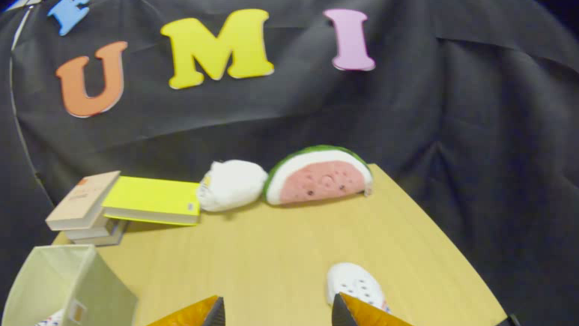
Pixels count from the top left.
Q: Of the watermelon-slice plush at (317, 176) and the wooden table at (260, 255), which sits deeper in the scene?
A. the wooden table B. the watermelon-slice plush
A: B.
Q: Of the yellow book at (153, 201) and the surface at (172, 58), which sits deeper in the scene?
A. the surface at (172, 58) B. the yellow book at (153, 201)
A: A.
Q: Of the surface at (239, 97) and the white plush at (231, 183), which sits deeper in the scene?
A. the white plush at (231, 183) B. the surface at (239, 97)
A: B.
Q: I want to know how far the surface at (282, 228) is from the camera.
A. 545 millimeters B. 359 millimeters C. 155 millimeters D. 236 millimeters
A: A.
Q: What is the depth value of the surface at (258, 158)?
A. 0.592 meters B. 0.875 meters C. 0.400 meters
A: B.
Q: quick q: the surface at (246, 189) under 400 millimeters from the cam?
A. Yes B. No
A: B.
